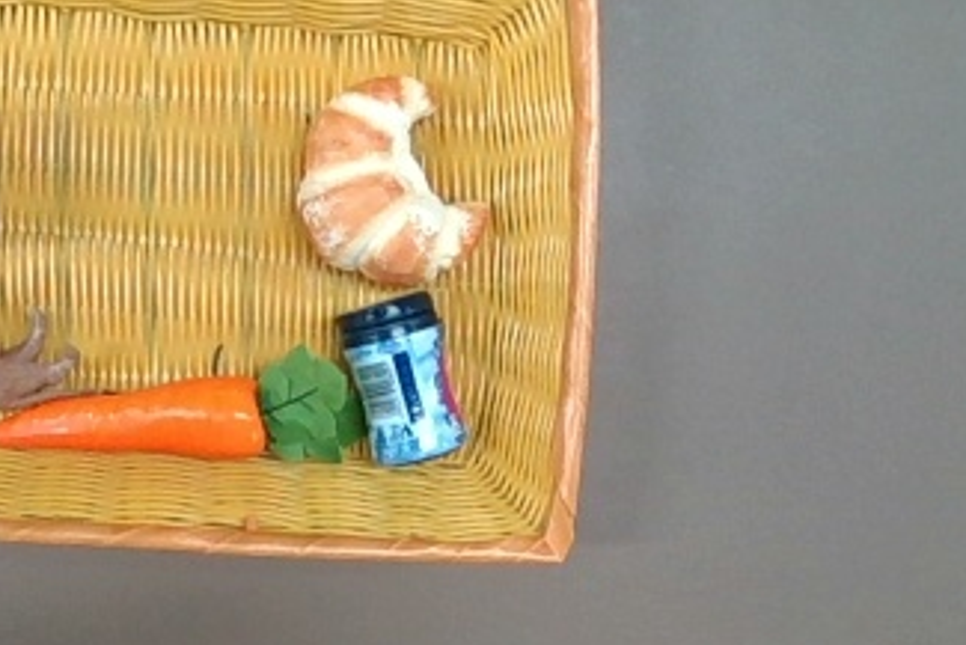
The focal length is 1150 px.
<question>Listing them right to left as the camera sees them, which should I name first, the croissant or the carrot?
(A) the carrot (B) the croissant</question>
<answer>B</answer>
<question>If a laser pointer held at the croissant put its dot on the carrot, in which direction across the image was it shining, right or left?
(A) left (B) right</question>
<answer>A</answer>
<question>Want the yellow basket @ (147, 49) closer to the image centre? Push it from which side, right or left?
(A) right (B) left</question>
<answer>B</answer>
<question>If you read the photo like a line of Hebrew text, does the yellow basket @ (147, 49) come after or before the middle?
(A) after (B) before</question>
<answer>A</answer>
